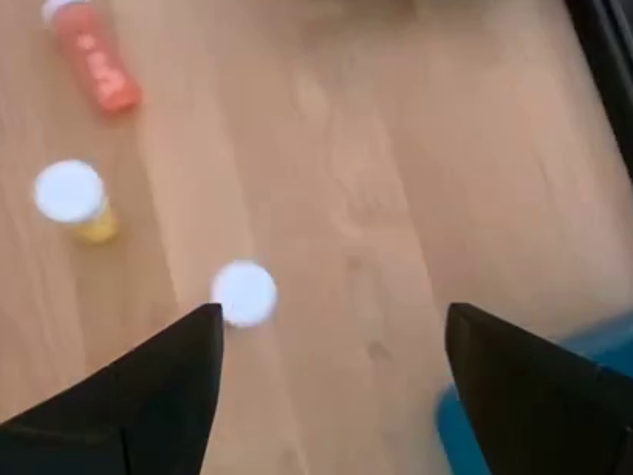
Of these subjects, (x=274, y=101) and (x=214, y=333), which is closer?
(x=214, y=333)

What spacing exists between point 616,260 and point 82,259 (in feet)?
1.03

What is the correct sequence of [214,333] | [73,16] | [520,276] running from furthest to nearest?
1. [520,276]
2. [73,16]
3. [214,333]

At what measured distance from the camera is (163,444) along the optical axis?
6.9cm

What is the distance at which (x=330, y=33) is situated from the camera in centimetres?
30.7

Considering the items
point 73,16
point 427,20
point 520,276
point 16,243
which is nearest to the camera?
point 16,243

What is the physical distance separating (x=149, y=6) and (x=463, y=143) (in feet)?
0.67

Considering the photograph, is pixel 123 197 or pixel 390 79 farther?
pixel 390 79

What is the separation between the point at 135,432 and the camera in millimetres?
60

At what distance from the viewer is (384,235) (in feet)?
0.94

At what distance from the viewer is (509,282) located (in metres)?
0.30

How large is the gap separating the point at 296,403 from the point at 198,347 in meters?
0.18

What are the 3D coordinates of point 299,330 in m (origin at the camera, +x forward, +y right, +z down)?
(0.265, -0.009, 0.049)

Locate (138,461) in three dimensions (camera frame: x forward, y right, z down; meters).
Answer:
(0.061, -0.022, 0.028)

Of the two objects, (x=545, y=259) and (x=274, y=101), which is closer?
(x=274, y=101)

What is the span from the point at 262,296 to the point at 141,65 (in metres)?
0.16

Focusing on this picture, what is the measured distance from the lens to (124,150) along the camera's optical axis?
26.2 centimetres

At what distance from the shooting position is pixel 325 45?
0.30 m

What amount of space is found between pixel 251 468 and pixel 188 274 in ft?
0.33

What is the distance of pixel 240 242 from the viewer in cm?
26.7

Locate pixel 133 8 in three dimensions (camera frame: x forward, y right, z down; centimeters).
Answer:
(28.0, -10.5, -13.1)

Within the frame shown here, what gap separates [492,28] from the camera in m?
0.34

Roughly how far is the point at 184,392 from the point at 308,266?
196mm
